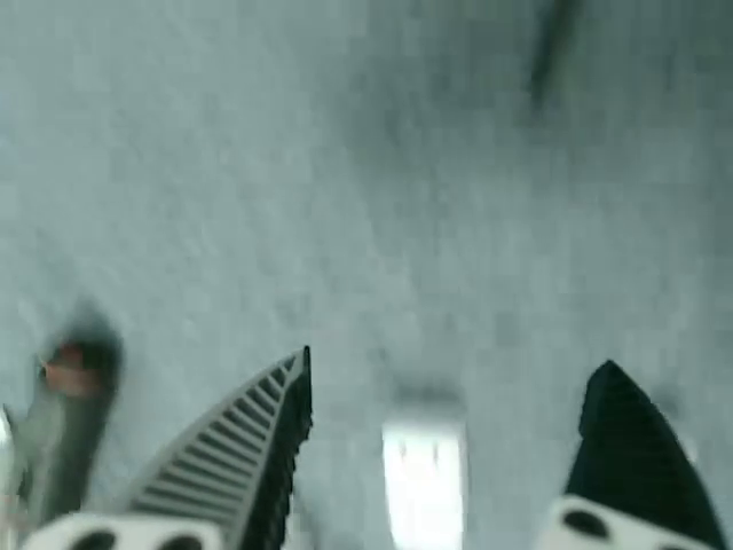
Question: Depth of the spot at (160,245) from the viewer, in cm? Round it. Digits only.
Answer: 24

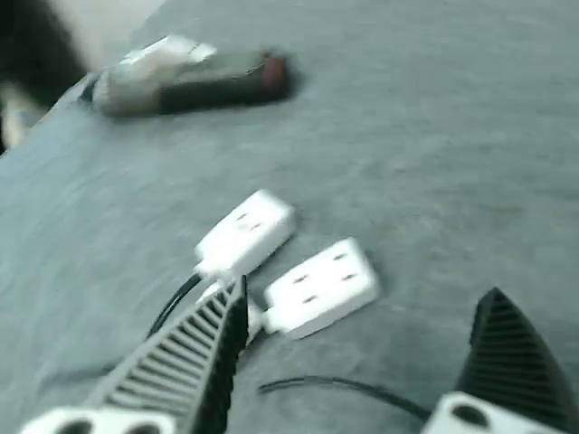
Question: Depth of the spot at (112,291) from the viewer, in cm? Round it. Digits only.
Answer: 26

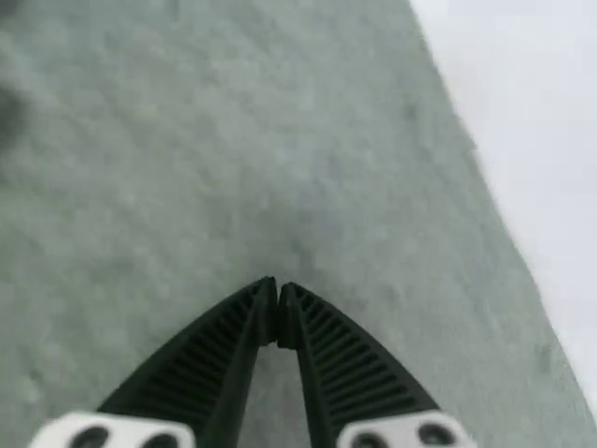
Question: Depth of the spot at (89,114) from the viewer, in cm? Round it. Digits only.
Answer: 12

